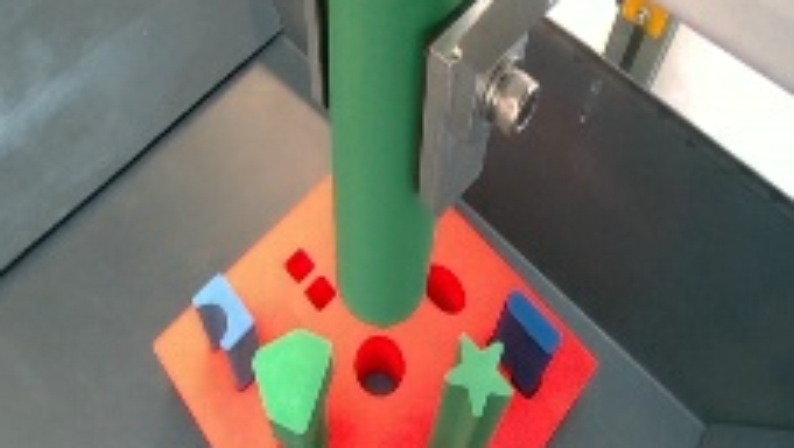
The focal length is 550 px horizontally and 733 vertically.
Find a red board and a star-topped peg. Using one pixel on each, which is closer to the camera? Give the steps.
Red board: pixel (376, 442), depth ≈ 36.8 cm
Star-topped peg: pixel (477, 397), depth ≈ 27.7 cm
Depths: 27.7 < 36.8
Answer: star-topped peg
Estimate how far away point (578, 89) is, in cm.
40.0
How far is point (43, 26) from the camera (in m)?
0.485
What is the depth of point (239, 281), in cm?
41.8
